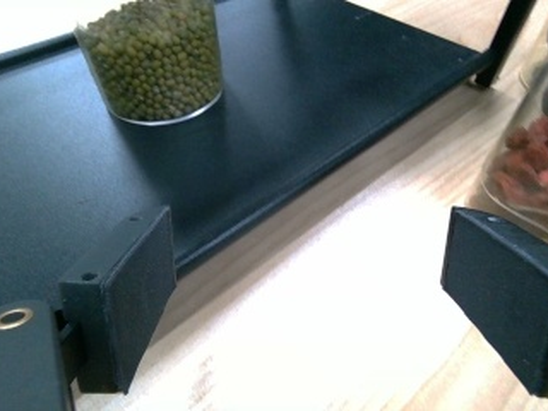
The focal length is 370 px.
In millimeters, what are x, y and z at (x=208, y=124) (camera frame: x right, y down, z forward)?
(-33, -41, 189)

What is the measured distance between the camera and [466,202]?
0.17 m

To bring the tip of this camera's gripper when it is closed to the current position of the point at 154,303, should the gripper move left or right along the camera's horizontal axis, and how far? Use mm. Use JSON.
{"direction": "left", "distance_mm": 36}

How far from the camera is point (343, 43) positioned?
23.5 centimetres

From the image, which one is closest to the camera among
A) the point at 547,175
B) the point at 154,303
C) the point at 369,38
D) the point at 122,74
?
the point at 154,303

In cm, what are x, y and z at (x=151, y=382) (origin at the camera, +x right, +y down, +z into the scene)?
(-4.0, 5.8, 12.2)

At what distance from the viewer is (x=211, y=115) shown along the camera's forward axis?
0.635ft

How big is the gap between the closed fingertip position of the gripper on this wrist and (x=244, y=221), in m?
0.03

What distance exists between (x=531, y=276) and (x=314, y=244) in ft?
0.32

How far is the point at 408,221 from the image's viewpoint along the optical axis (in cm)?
16.1

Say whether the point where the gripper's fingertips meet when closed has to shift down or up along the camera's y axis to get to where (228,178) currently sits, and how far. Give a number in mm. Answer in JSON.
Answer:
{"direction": "up", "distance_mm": 19}

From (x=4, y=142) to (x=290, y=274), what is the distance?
0.16 metres

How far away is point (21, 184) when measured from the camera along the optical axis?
16.7cm

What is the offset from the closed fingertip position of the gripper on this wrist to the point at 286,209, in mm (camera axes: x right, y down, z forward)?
(-4, -6, 53)

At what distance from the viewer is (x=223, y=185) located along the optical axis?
0.537 ft

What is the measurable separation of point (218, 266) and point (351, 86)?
125 mm

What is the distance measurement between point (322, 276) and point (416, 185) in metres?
0.07

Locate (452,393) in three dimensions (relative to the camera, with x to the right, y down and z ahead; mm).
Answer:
(57, 60, 118)

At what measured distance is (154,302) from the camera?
8.1 centimetres

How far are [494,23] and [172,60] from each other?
0.827ft

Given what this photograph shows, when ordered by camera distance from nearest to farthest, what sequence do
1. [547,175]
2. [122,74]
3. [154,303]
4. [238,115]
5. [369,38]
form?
[154,303]
[547,175]
[122,74]
[238,115]
[369,38]

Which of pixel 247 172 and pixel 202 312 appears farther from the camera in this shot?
pixel 247 172

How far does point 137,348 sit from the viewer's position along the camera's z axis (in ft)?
0.23

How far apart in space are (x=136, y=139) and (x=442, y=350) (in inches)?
6.35

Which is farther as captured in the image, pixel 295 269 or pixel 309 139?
pixel 309 139

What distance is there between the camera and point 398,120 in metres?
0.18

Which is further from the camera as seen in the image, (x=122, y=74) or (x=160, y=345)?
(x=122, y=74)
